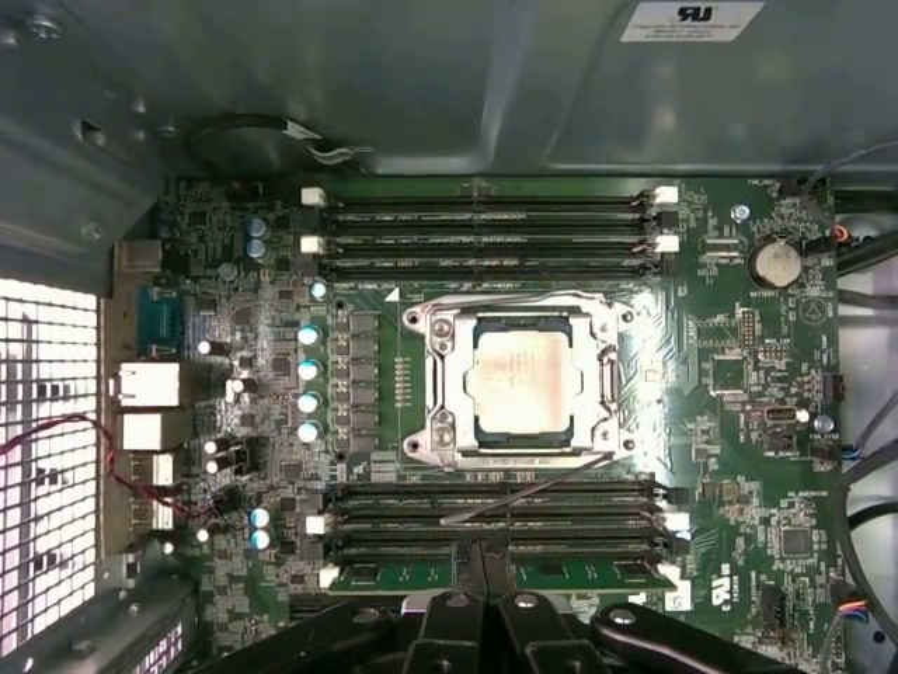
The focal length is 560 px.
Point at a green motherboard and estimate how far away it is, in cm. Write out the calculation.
Location: (444, 343)
Opposite edges: (193, 414), (837, 424)
Span in the image = sqrt((837 - 193)^2 + (424 - 414)^2) = 644 px
True span: about 28.4 cm
Distance = focal length * true span / span in the image = 560 * 28.4 / 644 = 24.7 cm
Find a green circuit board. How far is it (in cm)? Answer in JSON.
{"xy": [727, 389], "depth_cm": 24.6}
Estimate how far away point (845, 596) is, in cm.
23.8
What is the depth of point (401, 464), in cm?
24.3
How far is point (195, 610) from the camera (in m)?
0.239
